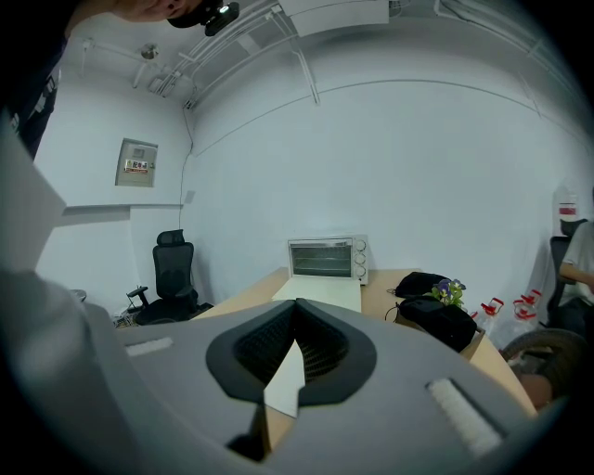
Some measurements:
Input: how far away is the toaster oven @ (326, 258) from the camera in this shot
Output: 69.1cm.
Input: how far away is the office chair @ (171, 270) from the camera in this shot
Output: 113.5cm.
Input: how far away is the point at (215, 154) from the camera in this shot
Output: 131.7cm.
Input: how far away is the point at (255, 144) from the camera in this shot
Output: 109.7cm.
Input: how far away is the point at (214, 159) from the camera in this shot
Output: 132.4cm.
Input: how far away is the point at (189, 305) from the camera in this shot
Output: 97.0cm.
